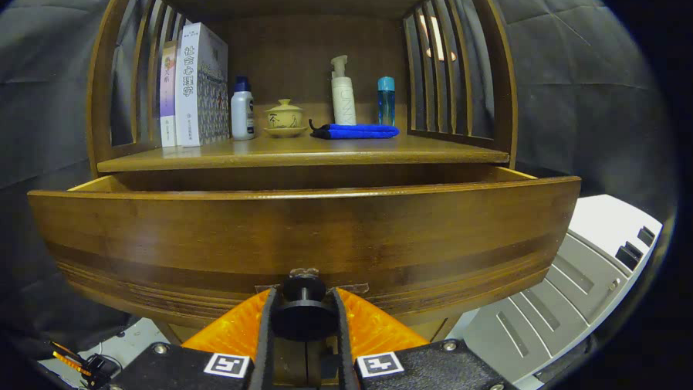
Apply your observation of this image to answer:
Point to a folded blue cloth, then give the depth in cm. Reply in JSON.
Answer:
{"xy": [354, 130], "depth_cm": 41.1}

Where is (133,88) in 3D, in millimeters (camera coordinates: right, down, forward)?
(-306, -182, 239)

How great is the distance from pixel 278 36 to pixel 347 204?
0.56 meters

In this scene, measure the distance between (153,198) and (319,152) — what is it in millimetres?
159

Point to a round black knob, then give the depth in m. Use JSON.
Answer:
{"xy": [304, 311], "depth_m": 0.114}

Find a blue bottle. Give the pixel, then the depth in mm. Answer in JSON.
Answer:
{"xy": [387, 100], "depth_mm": 470}

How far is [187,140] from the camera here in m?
0.32

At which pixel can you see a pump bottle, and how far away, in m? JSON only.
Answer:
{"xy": [343, 95], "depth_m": 0.461}

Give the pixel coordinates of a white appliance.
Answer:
[583, 267]

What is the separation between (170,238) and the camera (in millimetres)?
127

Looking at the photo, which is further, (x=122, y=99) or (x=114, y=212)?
(x=122, y=99)

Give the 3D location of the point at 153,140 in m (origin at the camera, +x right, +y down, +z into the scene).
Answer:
(-0.313, -0.103, 0.319)

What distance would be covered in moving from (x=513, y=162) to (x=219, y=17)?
67.1cm

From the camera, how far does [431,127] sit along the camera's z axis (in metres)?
0.48

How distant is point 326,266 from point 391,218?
5.2 centimetres

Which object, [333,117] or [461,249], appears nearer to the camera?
[461,249]

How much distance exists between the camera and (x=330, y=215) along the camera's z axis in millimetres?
142

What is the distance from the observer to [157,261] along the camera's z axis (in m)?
0.13

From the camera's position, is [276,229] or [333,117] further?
[333,117]

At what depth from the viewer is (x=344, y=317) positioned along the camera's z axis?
105 millimetres

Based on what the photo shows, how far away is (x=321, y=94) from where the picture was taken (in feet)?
1.75

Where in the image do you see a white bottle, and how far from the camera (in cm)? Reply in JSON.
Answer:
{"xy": [242, 110], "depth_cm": 38.7}

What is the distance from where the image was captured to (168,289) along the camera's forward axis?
136 mm
